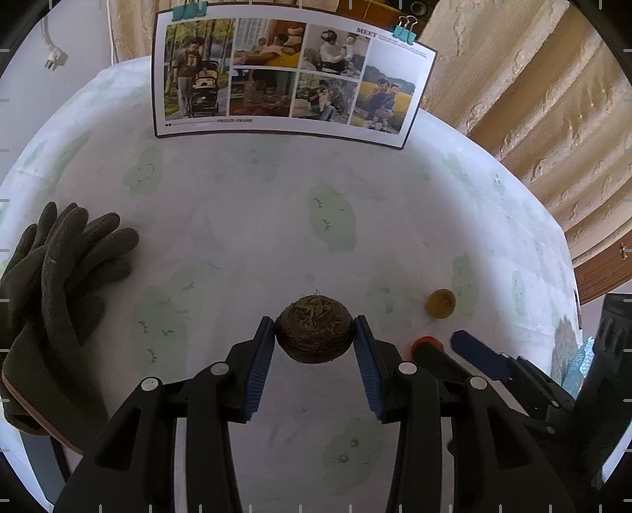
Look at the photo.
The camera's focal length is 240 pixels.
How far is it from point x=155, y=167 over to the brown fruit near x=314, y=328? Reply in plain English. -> The real-world distance between point x=155, y=167 and the brown fruit near x=314, y=328 is approximately 20.6 cm.
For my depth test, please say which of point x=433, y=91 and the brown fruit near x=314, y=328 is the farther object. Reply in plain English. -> Between point x=433, y=91 and the brown fruit near x=314, y=328, the one lying at greater depth is point x=433, y=91.
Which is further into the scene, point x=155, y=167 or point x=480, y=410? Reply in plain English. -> For point x=155, y=167 versus point x=480, y=410, the deeper object is point x=155, y=167.
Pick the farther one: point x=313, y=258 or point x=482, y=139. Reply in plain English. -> Comparing point x=482, y=139 and point x=313, y=258, the more distant object is point x=482, y=139.
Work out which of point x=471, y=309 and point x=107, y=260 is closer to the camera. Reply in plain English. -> Looking at point x=471, y=309 and point x=107, y=260, the camera sits closer to point x=107, y=260.
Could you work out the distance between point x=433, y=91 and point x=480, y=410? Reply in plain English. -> The 3D distance between point x=433, y=91 and point x=480, y=410 comes to 64.8 cm.
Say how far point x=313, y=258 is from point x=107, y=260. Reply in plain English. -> Point x=313, y=258 and point x=107, y=260 are 15.6 cm apart.
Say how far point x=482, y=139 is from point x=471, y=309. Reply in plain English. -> The Euclidean distance from point x=482, y=139 to point x=471, y=309 measures 57.4 cm.
